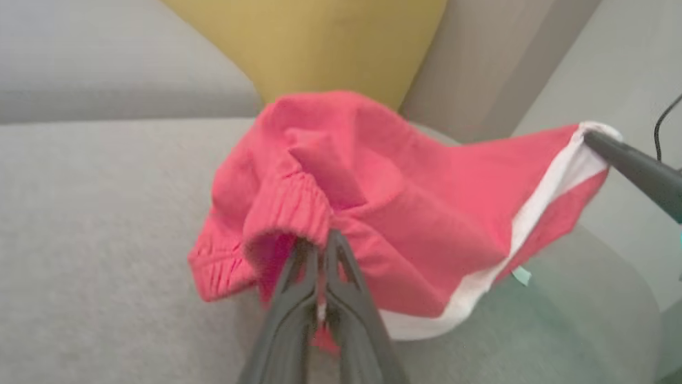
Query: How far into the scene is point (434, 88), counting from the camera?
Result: about 31.4 inches
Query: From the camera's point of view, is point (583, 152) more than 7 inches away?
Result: yes
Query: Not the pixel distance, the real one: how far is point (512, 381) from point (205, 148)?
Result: about 12.9 inches
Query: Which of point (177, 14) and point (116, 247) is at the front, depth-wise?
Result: point (116, 247)
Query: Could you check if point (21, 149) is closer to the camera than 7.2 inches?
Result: no
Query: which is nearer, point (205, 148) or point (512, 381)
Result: point (512, 381)
